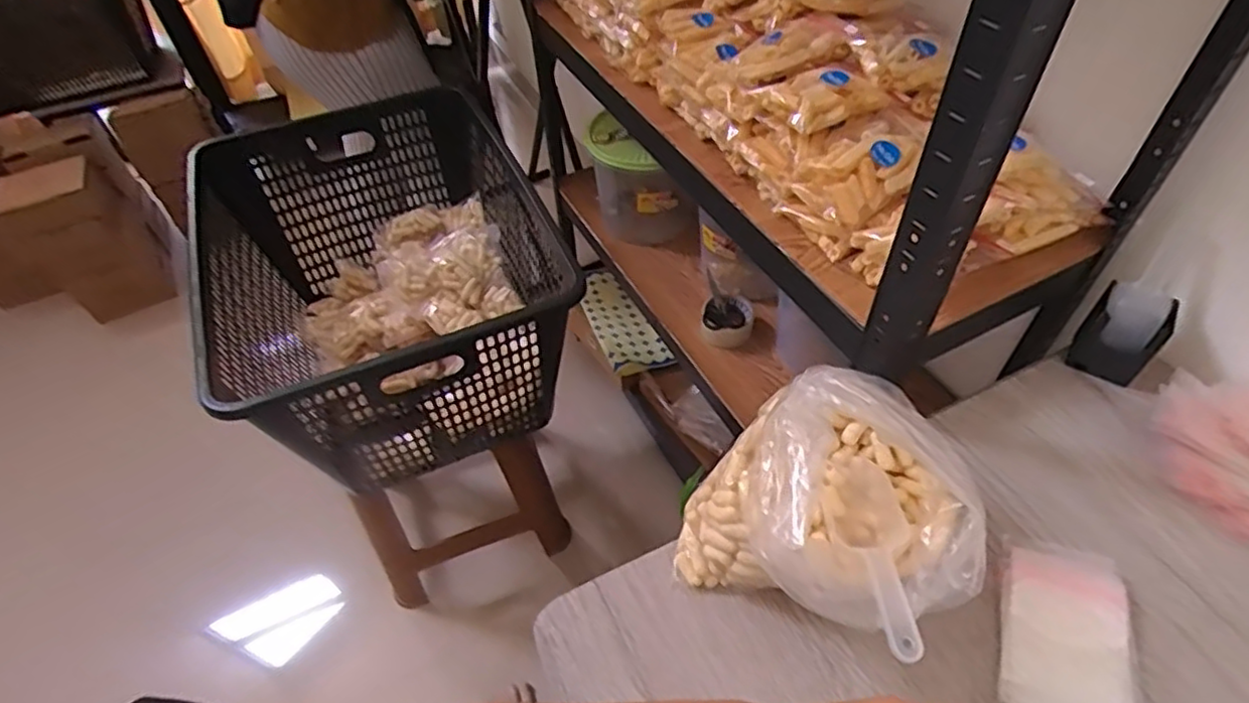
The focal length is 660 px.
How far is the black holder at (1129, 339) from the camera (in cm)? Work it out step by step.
Opposite edges: (1148, 286), (1100, 378)
True span ≈ 10.4 cm
Span in the image = sqrt((1148 - 1100)^2 + (378 - 286)^2) = 104 px
Distance = focal length * true span / span in the image = 660 * 10.4 / 104 = 66.0 cm
